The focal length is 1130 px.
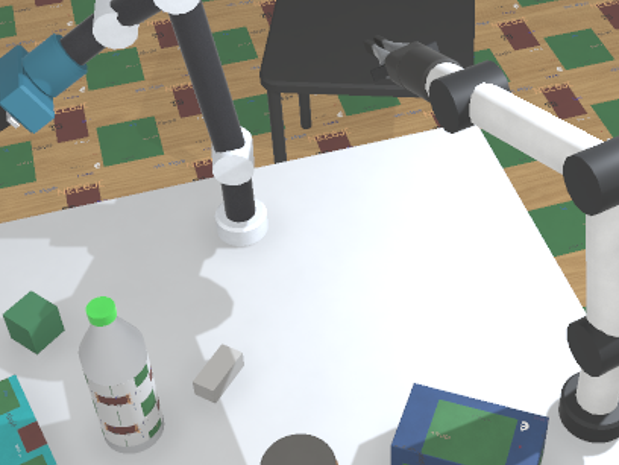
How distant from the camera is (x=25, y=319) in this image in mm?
1429

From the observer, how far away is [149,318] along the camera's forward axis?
1480 millimetres

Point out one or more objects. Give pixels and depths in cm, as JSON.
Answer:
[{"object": "block", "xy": [34, 322], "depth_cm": 142.5}, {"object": "bottle", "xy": [120, 379], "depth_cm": 124.2}, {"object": "box", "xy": [469, 450], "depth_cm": 122.8}]

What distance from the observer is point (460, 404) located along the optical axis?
4.164 feet

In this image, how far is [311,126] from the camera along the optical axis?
2881mm

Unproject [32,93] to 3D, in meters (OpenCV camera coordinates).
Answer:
(-0.325, -0.164, 1.358)

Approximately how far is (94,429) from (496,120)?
59.6 centimetres

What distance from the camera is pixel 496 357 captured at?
4.594ft

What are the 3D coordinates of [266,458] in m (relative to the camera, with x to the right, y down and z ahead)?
(-0.044, 0.233, 1.194)

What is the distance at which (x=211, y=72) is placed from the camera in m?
1.36

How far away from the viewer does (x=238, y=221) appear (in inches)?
60.58

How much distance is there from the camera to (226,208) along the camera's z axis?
1.53m
